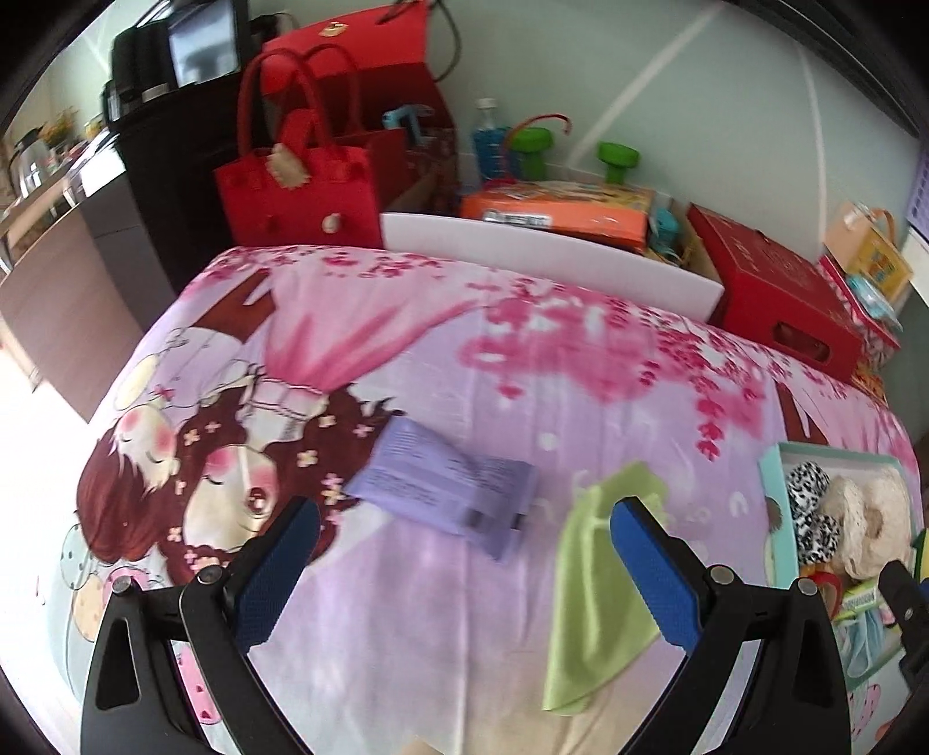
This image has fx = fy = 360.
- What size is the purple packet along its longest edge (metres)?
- About 0.100 meters
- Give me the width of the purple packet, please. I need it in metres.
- About 0.049 meters
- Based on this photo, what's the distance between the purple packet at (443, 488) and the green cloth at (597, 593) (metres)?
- About 0.105 meters
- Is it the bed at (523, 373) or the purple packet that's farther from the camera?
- The bed
